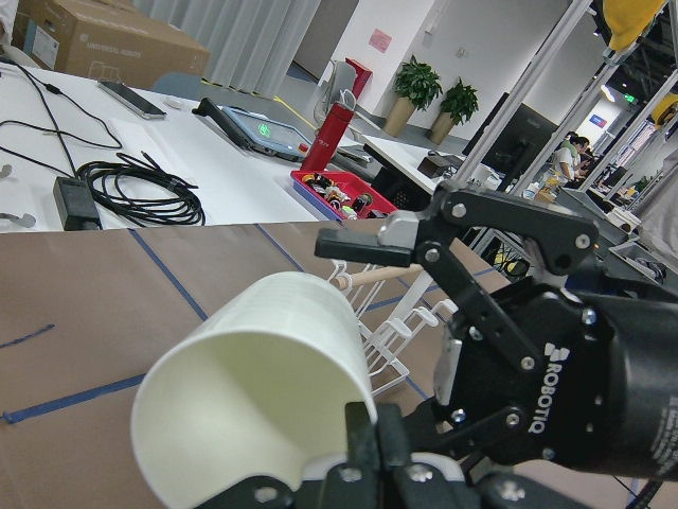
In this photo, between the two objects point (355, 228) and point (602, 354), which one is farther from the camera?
point (355, 228)

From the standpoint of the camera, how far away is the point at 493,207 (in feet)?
0.581

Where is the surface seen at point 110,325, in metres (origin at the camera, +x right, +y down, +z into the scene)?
(-0.247, 0.073, 0.526)

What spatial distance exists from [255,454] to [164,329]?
405 mm

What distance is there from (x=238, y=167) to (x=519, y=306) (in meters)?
1.117

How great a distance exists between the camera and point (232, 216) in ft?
3.316

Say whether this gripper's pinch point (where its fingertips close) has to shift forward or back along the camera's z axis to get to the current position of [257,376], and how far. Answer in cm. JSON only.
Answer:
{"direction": "forward", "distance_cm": 4.7}

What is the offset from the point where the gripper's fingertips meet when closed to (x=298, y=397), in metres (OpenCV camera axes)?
(-0.031, 0.002, 0.047)

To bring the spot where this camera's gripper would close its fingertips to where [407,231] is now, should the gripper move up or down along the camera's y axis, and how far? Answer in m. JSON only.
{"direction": "up", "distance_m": 0.067}

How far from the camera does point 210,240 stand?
754mm

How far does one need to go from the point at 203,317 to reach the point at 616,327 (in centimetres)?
50.7

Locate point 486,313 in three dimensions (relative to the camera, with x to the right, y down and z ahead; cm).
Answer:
(5.5, 2.1, 18.6)

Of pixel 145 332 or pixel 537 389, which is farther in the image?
pixel 145 332

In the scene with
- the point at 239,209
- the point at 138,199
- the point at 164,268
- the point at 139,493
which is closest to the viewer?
the point at 139,493

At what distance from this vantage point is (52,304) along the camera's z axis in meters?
0.508

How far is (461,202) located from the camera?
0.176 meters

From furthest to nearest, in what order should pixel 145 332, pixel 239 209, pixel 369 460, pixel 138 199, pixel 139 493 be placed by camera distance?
1. pixel 239 209
2. pixel 138 199
3. pixel 145 332
4. pixel 139 493
5. pixel 369 460

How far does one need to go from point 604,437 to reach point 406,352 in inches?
23.87

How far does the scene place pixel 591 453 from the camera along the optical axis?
181 mm

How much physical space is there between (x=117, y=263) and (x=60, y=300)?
0.099 metres

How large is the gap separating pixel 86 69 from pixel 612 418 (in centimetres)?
296.7

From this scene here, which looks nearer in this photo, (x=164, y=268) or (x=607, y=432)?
(x=607, y=432)

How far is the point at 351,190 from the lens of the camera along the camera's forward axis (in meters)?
1.474

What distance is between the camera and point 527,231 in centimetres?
18.0

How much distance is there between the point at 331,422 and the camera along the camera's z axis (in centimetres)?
19.9

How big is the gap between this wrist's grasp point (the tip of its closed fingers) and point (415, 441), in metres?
0.053

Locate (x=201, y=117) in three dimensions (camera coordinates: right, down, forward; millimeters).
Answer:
(-392, -390, 1376)
